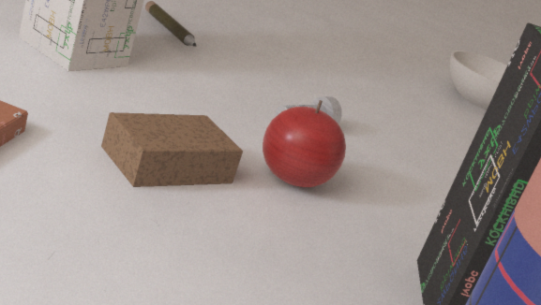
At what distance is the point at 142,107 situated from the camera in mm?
659

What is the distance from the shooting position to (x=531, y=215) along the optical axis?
26.8 centimetres

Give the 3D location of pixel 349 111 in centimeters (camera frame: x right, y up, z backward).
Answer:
(8.1, 4.2, -81.2)

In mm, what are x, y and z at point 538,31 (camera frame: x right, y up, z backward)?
(162, 74, -474)

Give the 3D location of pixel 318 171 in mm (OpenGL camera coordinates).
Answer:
(36, -14, -587)

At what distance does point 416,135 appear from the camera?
0.813m

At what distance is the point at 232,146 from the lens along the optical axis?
573mm

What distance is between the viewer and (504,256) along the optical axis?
27.8 cm

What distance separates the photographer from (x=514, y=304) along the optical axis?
267 mm

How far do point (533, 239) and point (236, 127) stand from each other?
0.439 metres

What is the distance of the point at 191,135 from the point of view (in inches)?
22.36

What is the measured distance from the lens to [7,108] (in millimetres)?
545

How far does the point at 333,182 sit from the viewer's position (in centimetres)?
64.2
